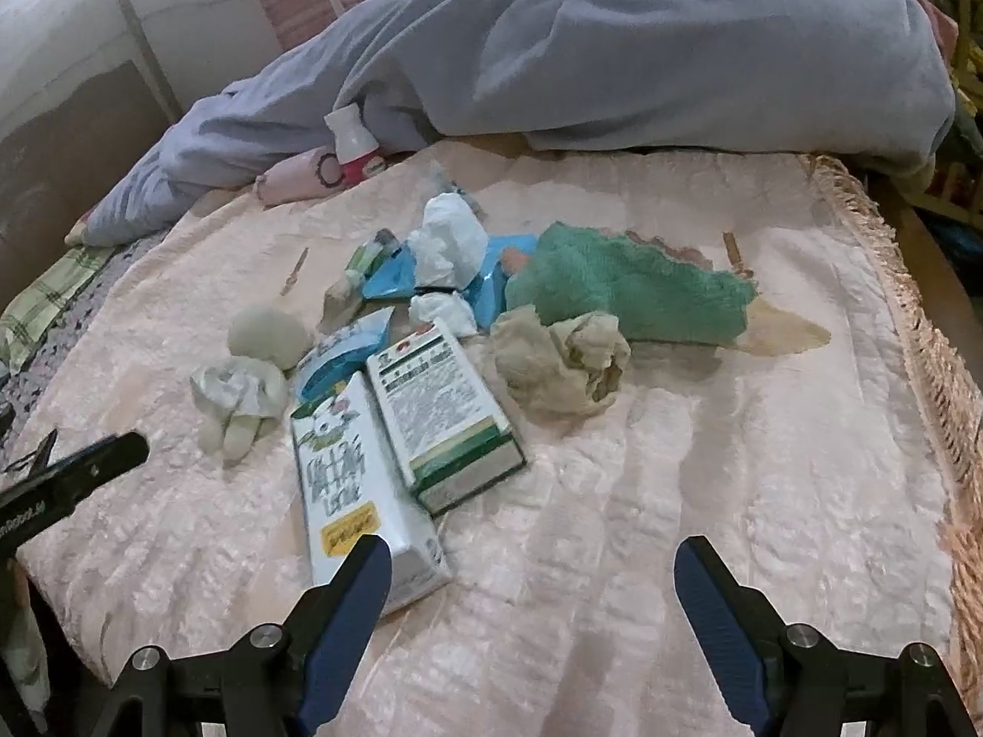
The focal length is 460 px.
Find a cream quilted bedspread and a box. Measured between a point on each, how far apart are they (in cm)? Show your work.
Cream quilted bedspread: pixel (540, 709), depth: about 13.4 cm
Box: pixel (454, 442), depth: about 18.7 cm
Difference in the image plane: about 9.6 cm
Depth difference = 18.7 - 13.4 = 5.3 cm
Total distance = sqrt(difference in the image plane^2 + depth difference^2) = sqrt(9.6^2 + 5.3^2) = 11.0 cm
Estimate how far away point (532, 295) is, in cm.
21.0
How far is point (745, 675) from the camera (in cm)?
6.8
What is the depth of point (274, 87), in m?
0.43
